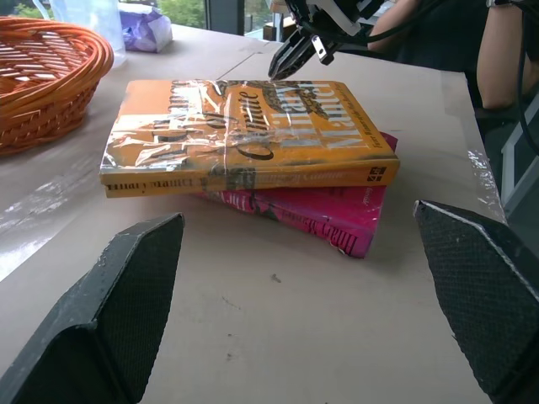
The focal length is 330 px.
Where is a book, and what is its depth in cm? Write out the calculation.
Location: (194, 135)
Edges: (108, 139), (374, 127)
Size in pixels = sqrt((374 - 108)**2 + (139 - 127)**2) = 266 px
True size ~ 20.3 cm
Depth = focal length * true size / size in pixels = 330 * 20.3 / 266 = 25.2 cm
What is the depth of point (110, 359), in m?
0.06
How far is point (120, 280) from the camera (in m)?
0.06
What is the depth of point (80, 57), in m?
0.40
